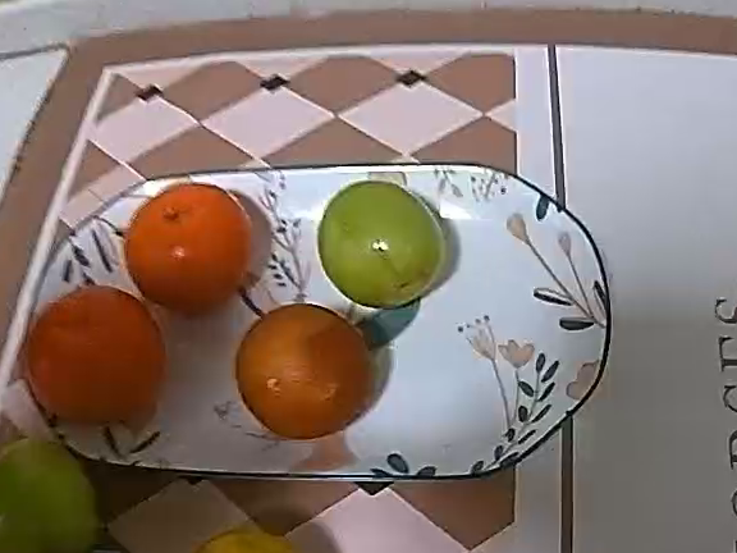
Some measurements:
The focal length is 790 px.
estimated depth of the green fruit at pixel column 376, row 237 ... 33.1 cm
object width the green fruit at pixel column 376, row 237 ... 5.4 cm
true distance the green fruit at pixel column 376, row 237 to the floral plate at pixel column 497, row 359 ... 7.6 cm
